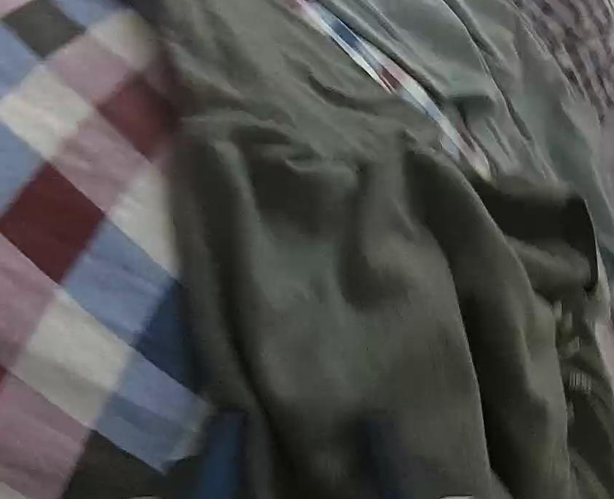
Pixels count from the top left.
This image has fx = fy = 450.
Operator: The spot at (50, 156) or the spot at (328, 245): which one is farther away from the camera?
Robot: the spot at (328, 245)
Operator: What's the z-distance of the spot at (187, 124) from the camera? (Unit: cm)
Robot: ~14.0 cm
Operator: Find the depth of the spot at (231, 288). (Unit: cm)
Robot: ~12.4 cm
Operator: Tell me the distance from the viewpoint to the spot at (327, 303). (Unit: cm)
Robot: ~13.4 cm
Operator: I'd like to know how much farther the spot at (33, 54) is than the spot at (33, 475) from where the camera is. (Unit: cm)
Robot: ~3.2 cm
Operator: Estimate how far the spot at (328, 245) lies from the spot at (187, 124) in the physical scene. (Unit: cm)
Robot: ~6.2 cm
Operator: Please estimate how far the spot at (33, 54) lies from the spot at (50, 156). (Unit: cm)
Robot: ~3.8 cm
